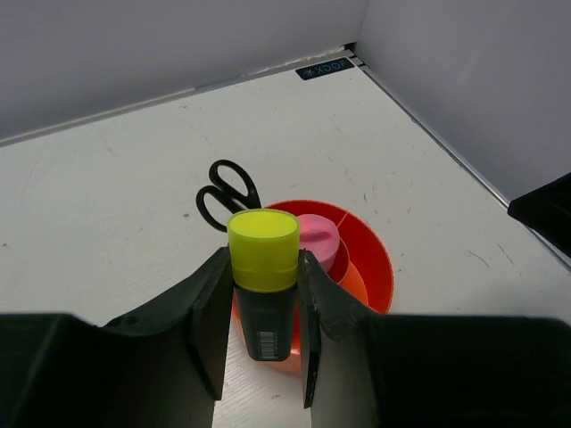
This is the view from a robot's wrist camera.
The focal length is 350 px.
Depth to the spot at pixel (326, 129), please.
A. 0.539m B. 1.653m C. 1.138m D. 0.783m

A

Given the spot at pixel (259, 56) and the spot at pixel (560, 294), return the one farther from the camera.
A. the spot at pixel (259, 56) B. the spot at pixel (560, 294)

A

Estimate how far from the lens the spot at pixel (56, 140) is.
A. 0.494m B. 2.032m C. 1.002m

A

